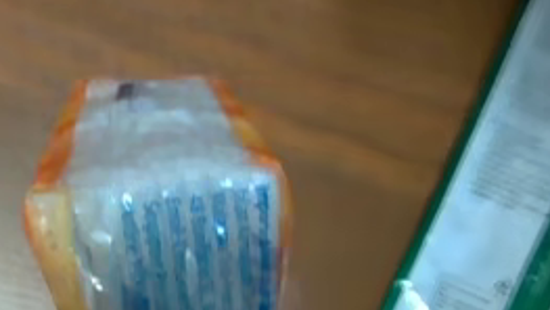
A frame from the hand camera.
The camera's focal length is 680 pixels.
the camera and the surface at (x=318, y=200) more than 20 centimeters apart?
Yes
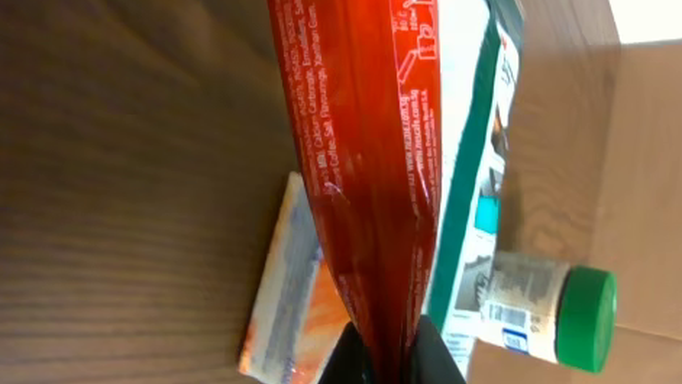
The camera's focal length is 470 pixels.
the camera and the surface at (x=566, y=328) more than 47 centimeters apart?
No
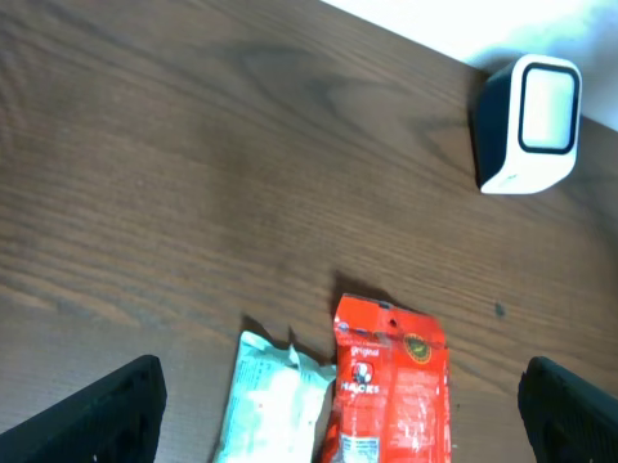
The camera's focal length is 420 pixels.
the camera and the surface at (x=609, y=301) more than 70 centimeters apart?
No
